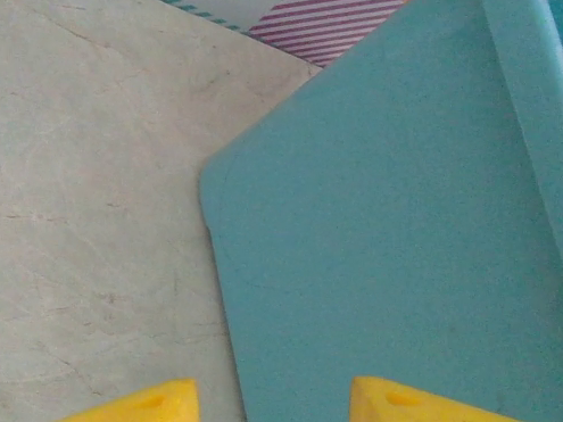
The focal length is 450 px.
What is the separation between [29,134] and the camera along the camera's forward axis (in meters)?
0.198

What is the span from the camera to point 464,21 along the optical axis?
0.136m

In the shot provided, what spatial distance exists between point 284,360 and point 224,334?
46 mm

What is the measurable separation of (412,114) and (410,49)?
0.83 inches

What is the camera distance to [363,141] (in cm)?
17.1

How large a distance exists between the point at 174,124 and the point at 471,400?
0.201 m

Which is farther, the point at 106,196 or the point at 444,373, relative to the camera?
the point at 106,196

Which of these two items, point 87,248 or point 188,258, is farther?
point 188,258

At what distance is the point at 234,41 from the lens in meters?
0.314

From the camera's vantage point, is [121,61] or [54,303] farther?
[121,61]

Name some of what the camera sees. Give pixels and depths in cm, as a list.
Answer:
- bin (402, 242): 16.3 cm

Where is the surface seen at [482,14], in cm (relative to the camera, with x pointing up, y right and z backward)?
(5.6, 5.7, -13.1)

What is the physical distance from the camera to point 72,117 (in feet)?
0.705

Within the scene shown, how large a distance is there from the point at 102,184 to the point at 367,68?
0.441ft

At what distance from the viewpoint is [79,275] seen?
7.68 inches

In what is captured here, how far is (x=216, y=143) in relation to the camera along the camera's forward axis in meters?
0.275

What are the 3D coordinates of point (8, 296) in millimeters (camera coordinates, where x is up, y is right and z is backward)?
(-34, -110, -173)

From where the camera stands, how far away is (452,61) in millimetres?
141
